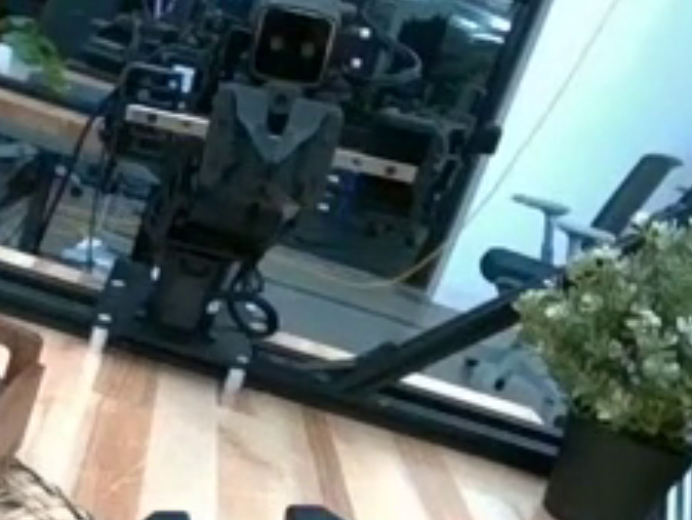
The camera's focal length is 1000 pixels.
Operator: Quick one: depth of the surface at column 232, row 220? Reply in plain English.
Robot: Roughly 0.72 m from the viewpoint.
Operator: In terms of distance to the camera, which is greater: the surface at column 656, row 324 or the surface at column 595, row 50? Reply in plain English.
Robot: The surface at column 595, row 50 is further away.
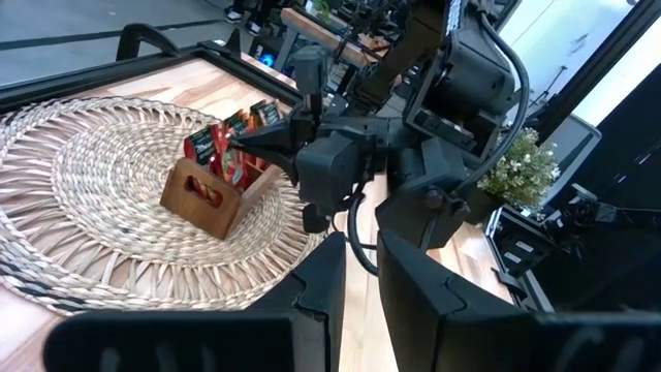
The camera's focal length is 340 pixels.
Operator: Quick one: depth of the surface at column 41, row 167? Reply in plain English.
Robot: Roughly 0.32 m from the viewpoint.
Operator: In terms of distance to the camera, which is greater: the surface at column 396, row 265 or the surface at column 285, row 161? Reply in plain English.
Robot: The surface at column 285, row 161 is further away.
